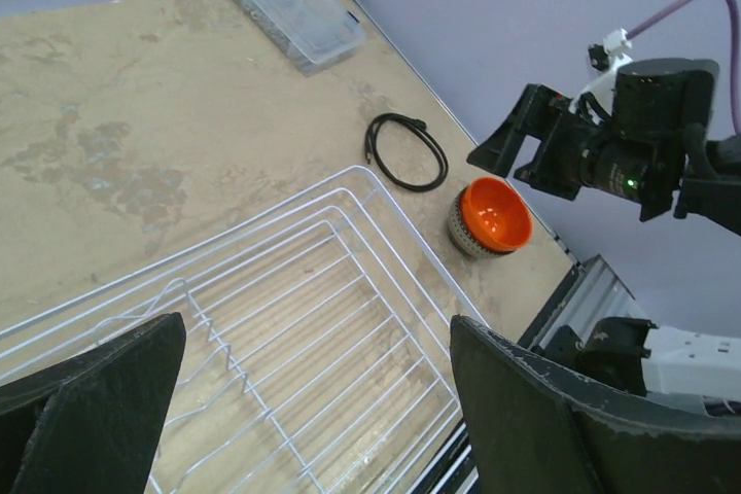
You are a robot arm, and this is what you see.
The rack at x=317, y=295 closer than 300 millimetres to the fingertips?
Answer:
No.
